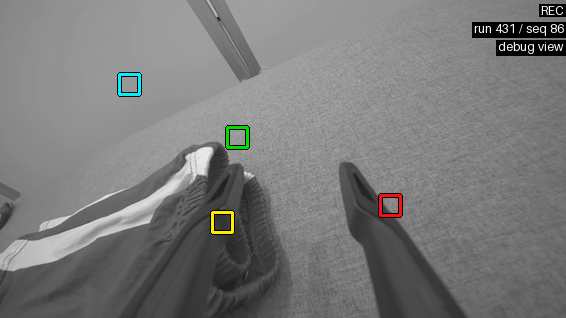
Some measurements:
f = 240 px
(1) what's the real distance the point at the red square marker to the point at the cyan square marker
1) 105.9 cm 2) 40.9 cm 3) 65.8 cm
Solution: 3
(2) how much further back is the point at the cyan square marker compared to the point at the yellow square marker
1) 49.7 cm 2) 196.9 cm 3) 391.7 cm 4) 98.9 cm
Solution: 1
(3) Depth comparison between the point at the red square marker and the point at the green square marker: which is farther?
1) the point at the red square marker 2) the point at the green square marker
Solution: 2
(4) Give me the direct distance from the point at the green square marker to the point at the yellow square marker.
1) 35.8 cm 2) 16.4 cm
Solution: 2
